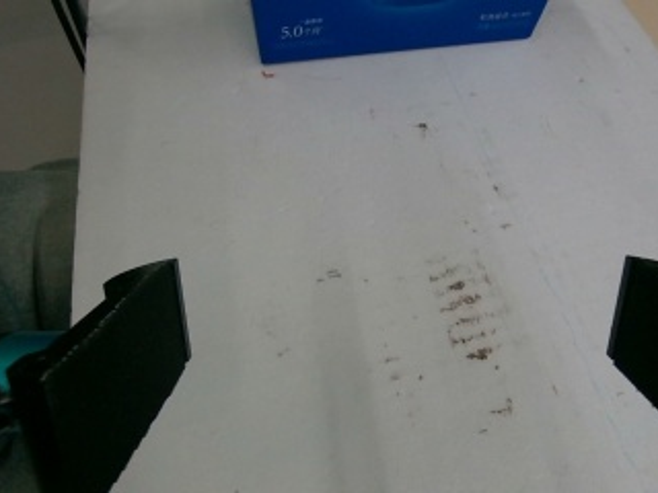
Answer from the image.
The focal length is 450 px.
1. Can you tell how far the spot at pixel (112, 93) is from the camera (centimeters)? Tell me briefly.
The spot at pixel (112, 93) is at a depth of 36.4 centimeters.
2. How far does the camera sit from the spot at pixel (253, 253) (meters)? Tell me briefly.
The spot at pixel (253, 253) has a depth from the camera of 0.299 meters.
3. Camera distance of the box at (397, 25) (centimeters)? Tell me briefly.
From the viewpoint of this photo, the box at (397, 25) is 36.2 centimeters away.
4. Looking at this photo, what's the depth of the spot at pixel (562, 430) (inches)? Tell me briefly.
From the viewpoint of this photo, the spot at pixel (562, 430) is 9.7 inches away.
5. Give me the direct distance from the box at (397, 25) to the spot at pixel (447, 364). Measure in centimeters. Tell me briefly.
The box at (397, 25) and the spot at pixel (447, 364) are 27.1 centimeters apart.
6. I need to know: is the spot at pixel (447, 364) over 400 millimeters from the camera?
no
